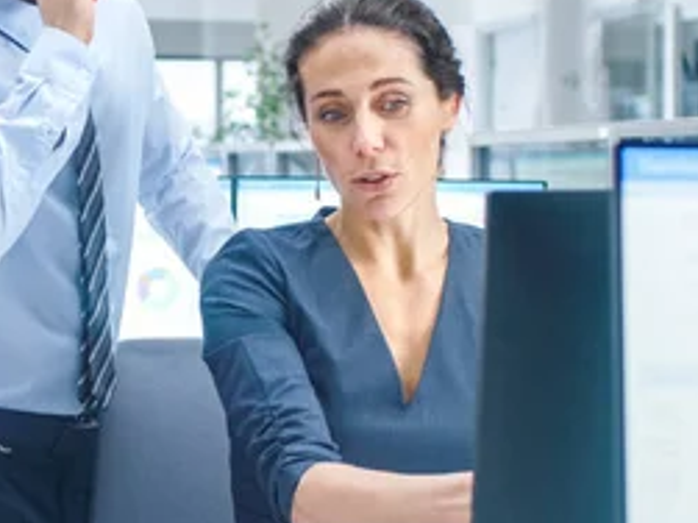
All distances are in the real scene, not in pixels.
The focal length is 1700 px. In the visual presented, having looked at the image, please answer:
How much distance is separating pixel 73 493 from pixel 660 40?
8928mm

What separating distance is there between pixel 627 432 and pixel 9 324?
1064 mm

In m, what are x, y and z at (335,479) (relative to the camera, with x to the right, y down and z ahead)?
(-0.01, 0.19, 1.46)

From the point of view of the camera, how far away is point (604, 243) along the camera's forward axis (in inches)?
44.9

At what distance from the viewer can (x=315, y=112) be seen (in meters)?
1.85

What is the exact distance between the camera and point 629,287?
0.96m

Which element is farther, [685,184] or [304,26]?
[304,26]

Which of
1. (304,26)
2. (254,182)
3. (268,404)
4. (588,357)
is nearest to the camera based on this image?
(588,357)

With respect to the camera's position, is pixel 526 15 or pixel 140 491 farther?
pixel 526 15

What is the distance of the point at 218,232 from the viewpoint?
216 centimetres

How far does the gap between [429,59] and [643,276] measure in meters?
0.94

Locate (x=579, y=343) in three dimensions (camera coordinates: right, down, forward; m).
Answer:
(0.15, 0.05, 1.15)

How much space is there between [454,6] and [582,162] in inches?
325

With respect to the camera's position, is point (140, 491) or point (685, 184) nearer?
point (685, 184)

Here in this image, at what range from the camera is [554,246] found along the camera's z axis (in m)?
1.13

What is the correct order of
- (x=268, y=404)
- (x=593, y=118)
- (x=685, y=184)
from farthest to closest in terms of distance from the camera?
(x=593, y=118) → (x=268, y=404) → (x=685, y=184)

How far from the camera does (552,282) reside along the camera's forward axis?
114 cm

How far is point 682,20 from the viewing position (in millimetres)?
10273

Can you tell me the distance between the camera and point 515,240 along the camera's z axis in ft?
3.70

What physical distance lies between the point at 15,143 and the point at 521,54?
1125 cm

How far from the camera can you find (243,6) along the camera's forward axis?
10287mm

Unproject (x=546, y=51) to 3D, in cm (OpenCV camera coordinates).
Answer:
(127, -136, 1119)

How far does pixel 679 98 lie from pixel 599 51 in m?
0.94
